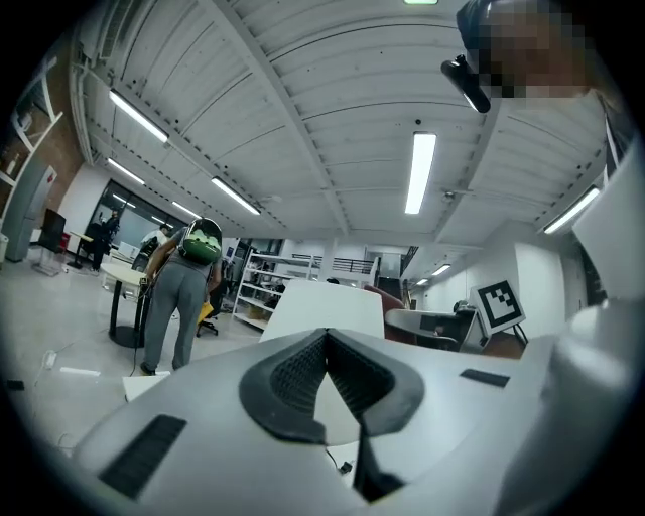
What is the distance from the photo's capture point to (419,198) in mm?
1605

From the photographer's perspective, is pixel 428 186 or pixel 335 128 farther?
pixel 428 186

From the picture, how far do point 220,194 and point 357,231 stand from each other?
3.43 m

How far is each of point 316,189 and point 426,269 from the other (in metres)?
4.35

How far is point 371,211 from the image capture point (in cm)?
280.9

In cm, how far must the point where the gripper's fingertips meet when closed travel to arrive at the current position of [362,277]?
572.5

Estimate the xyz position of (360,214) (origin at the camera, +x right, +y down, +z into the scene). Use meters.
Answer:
(0.759, -0.866, 2.983)

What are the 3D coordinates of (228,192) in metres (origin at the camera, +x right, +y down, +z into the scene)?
(-1.693, -1.142, 2.354)

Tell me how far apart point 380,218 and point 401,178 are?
3.623ft

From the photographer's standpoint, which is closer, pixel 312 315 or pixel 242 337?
pixel 312 315

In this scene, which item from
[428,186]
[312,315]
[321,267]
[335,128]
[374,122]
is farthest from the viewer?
[321,267]

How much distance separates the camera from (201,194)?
3160mm

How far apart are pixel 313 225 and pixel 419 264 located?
3.60 meters

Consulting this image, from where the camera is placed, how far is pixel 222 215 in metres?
4.20

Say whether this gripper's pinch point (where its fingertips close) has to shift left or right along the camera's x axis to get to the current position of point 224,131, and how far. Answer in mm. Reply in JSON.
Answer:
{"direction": "left", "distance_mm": 1400}

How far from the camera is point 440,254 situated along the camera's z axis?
3.63 m

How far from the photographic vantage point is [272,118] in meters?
1.40

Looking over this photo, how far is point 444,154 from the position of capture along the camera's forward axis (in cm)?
130.5

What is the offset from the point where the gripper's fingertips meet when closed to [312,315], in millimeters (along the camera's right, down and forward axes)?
(-20, 16, 62)

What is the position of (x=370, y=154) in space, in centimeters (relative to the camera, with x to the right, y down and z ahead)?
(60.2, -129.7, 167.6)

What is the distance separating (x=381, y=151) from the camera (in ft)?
5.21

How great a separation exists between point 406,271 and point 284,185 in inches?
185.39

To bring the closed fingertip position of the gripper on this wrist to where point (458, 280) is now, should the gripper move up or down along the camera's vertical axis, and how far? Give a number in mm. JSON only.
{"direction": "down", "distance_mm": 609}

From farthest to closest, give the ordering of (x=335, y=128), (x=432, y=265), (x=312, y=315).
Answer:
(x=432, y=265) > (x=335, y=128) > (x=312, y=315)

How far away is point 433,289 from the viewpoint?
488.2cm

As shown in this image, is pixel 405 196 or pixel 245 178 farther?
pixel 245 178

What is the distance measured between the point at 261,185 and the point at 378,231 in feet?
8.86
